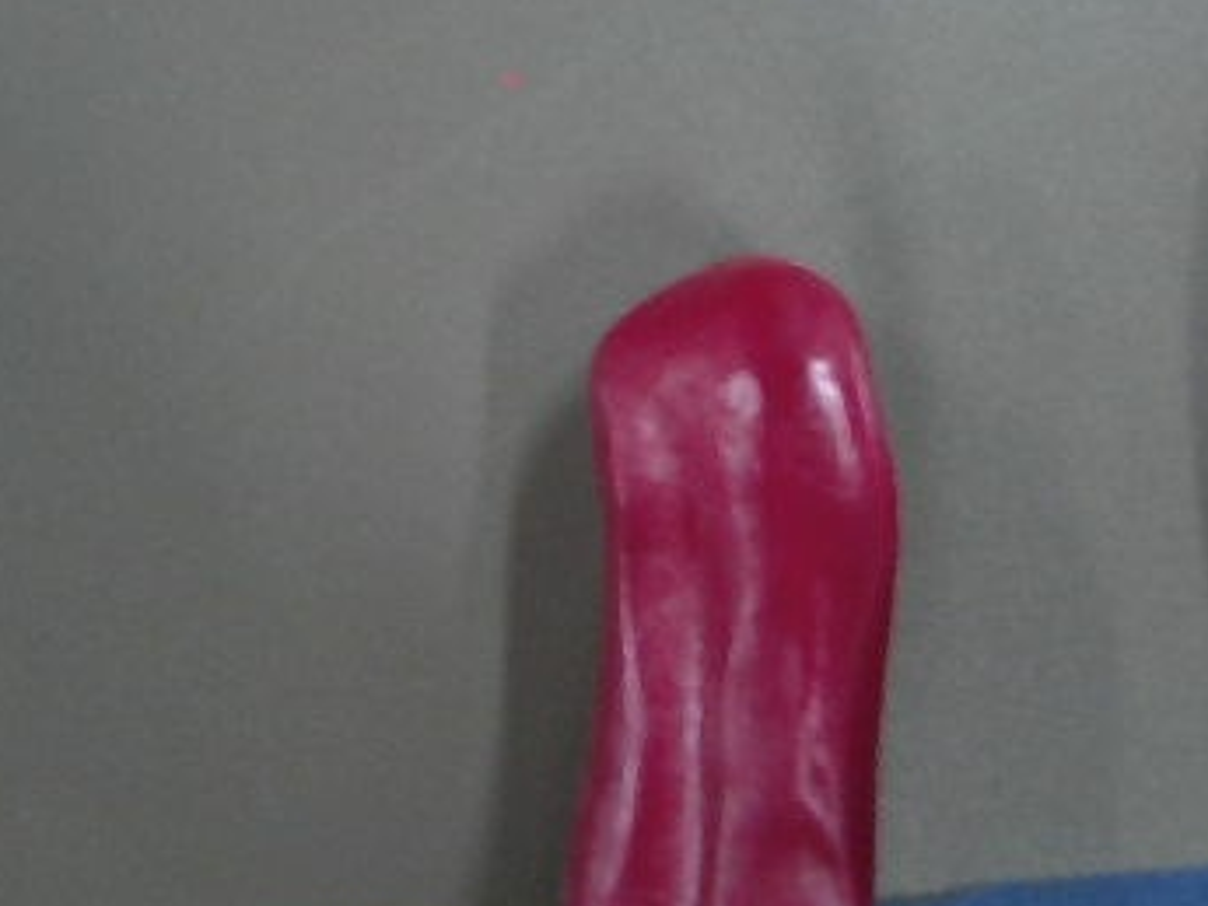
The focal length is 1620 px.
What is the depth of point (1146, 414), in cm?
17.0
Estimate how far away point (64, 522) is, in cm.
16.0
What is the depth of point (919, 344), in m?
0.17
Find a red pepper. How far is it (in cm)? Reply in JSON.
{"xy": [719, 872], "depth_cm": 13.5}
